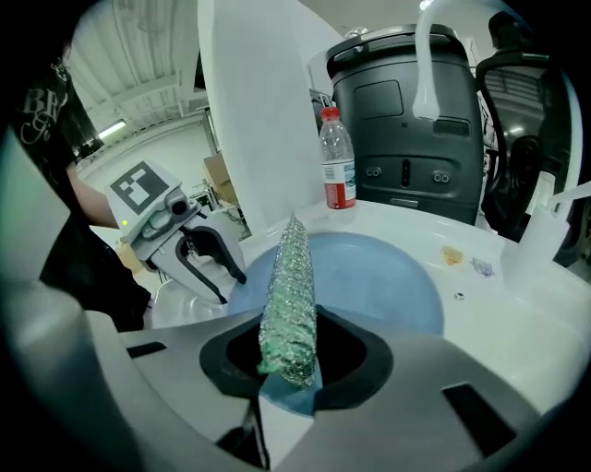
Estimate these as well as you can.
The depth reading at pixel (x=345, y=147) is 0.218 m.
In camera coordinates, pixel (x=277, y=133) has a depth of 0.296 m.
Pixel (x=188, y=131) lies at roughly 1.951 m from the camera.
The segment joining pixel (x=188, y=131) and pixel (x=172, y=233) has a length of 3.443 m.
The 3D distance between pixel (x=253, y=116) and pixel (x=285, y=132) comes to 0.091 m.
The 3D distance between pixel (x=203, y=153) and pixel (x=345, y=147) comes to 3.294 m.
